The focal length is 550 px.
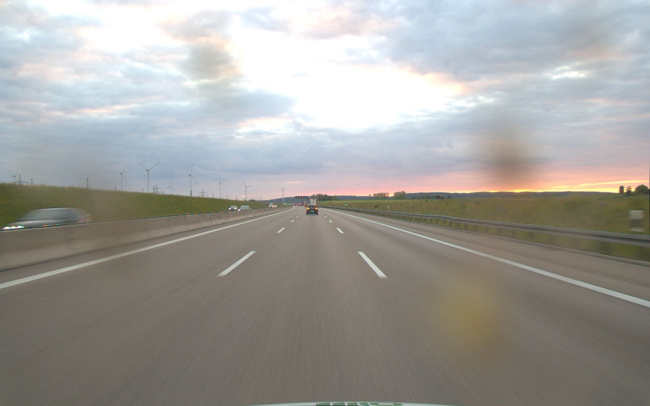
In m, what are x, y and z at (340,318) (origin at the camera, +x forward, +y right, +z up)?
(7.47, 0.14, -1.54)

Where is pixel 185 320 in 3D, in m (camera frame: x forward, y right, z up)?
(7.35, -1.95, -1.55)

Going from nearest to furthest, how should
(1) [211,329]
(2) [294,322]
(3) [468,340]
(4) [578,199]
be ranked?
(3) [468,340], (1) [211,329], (2) [294,322], (4) [578,199]

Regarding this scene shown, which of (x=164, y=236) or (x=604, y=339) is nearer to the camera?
(x=604, y=339)

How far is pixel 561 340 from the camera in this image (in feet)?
20.7

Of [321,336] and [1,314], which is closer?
[321,336]

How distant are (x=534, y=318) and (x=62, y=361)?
5.87 metres

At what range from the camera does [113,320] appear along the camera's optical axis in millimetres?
7306

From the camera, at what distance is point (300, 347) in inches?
235

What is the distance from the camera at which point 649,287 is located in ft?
34.6

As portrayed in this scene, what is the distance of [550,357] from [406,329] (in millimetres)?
1774

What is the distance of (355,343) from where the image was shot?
613cm

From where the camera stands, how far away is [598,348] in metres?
6.00

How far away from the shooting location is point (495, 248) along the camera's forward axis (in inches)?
778

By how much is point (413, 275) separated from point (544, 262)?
4992 millimetres

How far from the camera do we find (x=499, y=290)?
10.0 metres

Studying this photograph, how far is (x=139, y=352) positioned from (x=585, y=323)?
5631 mm

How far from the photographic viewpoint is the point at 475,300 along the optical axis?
8954mm

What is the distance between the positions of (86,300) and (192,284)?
2.25 metres

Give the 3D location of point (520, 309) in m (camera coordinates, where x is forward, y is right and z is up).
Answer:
(8.17, 2.84, -1.56)

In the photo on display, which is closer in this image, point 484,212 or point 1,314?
point 1,314

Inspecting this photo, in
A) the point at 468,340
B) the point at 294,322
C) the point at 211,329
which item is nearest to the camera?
the point at 468,340

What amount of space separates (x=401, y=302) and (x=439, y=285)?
218cm
